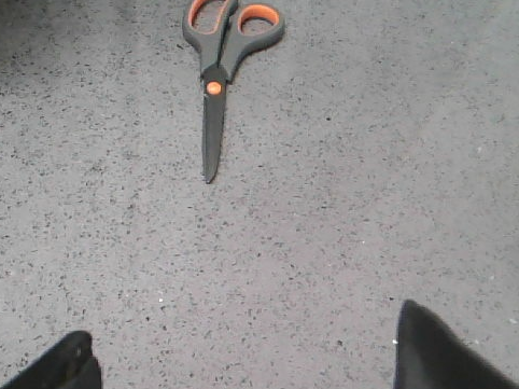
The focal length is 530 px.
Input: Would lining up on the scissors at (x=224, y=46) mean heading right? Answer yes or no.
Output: No
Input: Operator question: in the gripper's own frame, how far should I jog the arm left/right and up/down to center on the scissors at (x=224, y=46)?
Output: 1.8 cm to the left / 5.2 cm up
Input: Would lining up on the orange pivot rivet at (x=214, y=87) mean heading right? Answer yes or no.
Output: No
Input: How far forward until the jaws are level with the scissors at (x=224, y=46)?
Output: Approximately 33.1 cm
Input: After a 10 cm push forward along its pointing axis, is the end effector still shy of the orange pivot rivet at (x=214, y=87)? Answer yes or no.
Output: Yes
